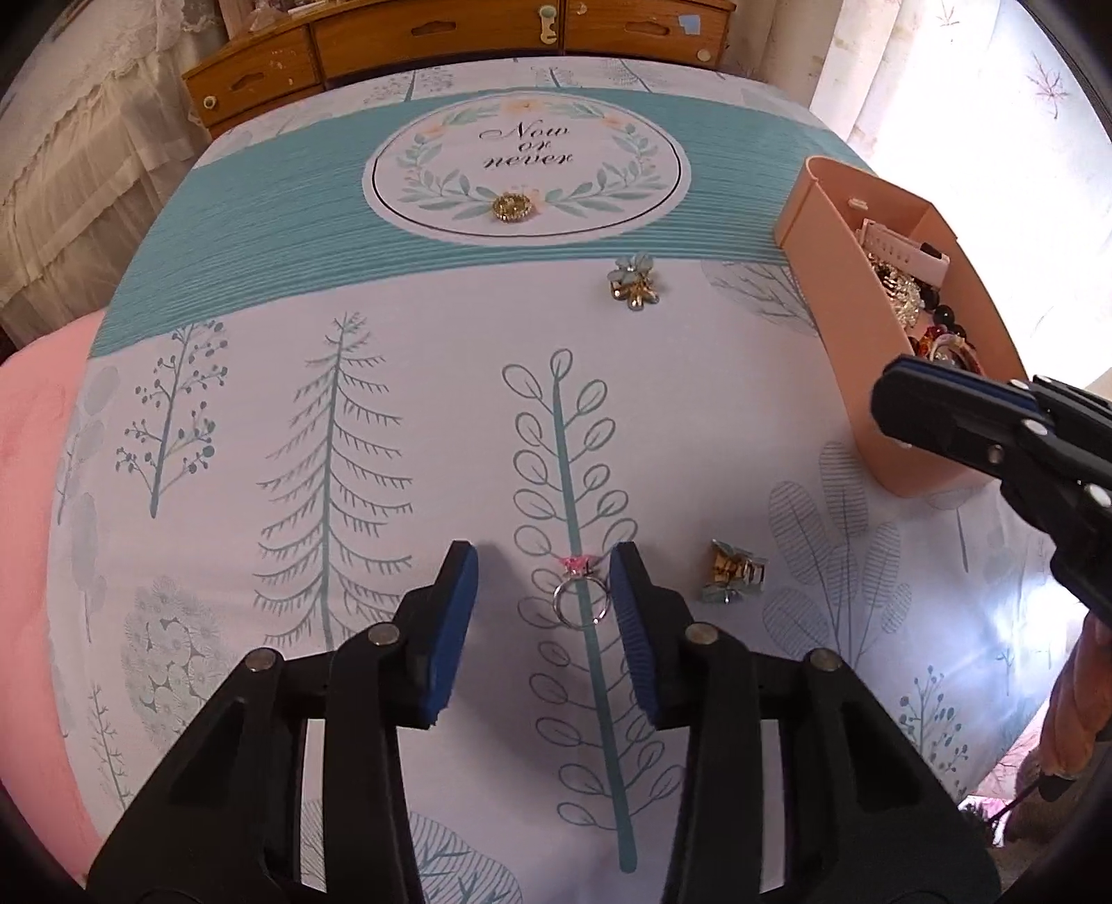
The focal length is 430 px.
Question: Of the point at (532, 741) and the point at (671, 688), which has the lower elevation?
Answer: It's the point at (532, 741).

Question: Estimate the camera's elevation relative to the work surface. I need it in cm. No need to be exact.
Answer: It's 13 centimeters up.

